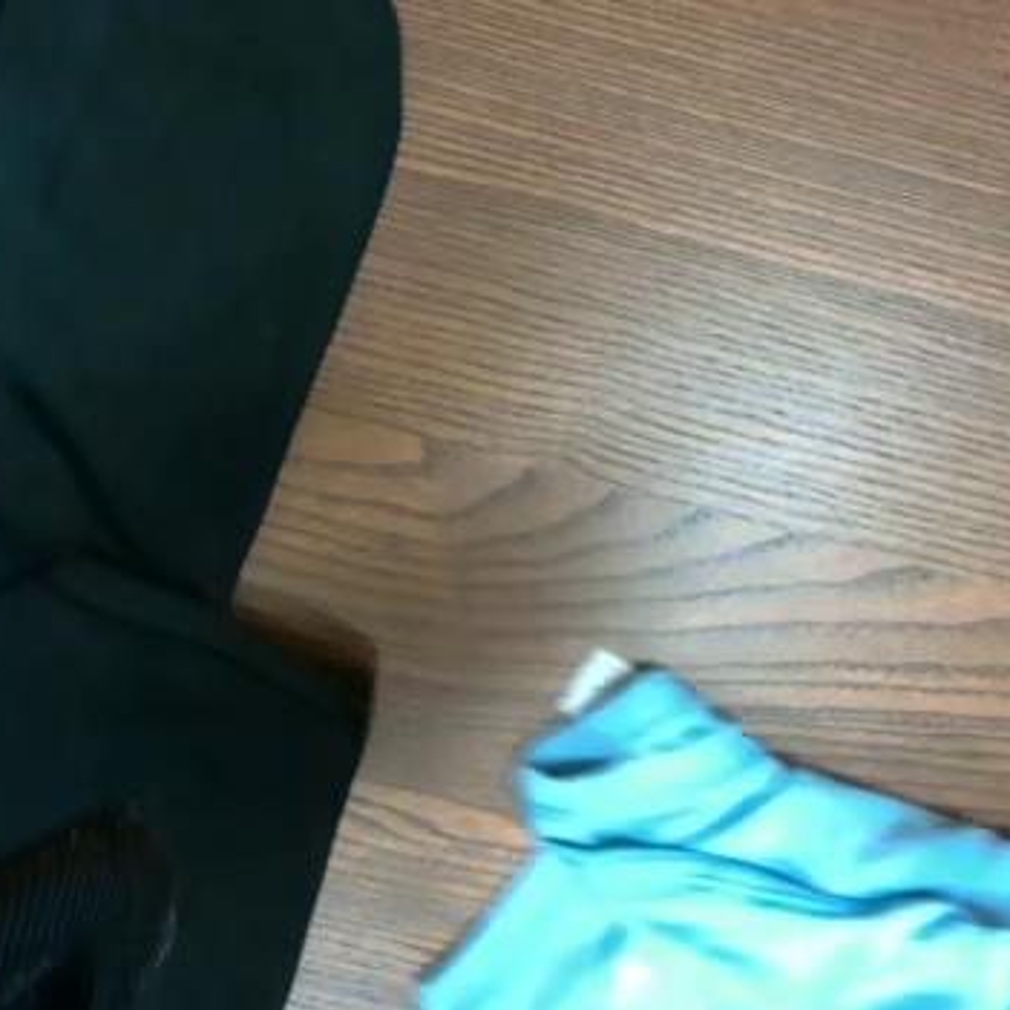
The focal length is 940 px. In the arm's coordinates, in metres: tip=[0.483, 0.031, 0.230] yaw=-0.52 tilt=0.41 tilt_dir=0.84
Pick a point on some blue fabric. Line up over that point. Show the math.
Blue fabric: at (749, 902)
Spot straight below the gripper: (544, 579)
Offset right in the image ≈ 0.076 m
Offset up in the image ≈ -0.119 m
Image right, in the arm's axes = (cos(yaw), sin(yaw)) = (cos(-0.52), sin(-0.52)) = (0.868, -0.497)
Image up, in the arm's axes = (-sin(yaw), cos(yaw)) = (0.497, 0.868)
Move = offset right × image right + offset up × image up = 0.076 × (0.868, -0.497) + (-0.119) × (0.497, 0.868) = (0.007, -0.141) m
Goal = tip + move = (0.483, 0.031) + (0.007, -0.141) = (0.490, -0.110) m
Length of the move = √(0.007² + (-0.141)²) = 0.141 m
Lined up before the move (within 0.02 m)? 0.141 ≥ 0.02, so no
